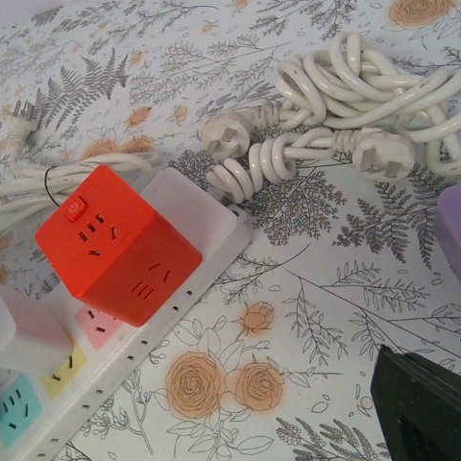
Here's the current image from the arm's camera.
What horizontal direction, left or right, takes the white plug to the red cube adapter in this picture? right
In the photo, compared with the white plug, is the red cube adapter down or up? up
